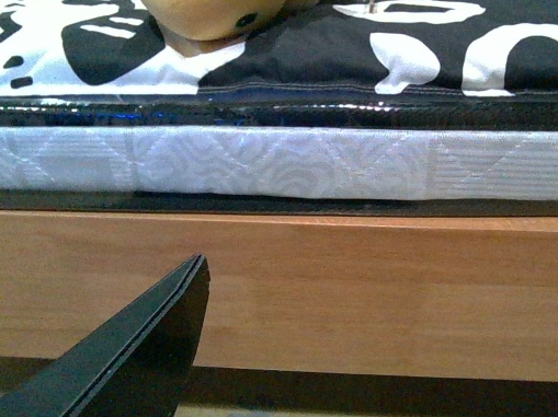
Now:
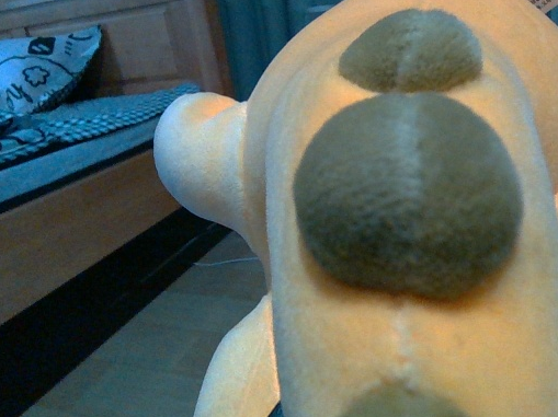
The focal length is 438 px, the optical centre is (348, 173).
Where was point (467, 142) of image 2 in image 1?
moved
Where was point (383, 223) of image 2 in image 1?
moved
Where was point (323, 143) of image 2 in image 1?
moved
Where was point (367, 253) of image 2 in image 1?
moved
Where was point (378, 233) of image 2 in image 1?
moved
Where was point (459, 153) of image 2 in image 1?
moved
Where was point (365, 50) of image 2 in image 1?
moved
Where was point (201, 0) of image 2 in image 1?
out of view
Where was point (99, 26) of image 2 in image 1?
out of view
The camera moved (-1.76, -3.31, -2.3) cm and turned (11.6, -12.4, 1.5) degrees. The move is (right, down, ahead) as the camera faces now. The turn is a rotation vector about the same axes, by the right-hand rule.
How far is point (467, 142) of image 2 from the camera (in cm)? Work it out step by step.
Same point in image 1: it moved, so can't triangulate
Estimated depth ≈ 7.0 cm
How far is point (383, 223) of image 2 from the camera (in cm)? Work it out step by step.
Same point in image 1: it moved, so can't triangulate
Estimated depth ≈ 6.3 cm
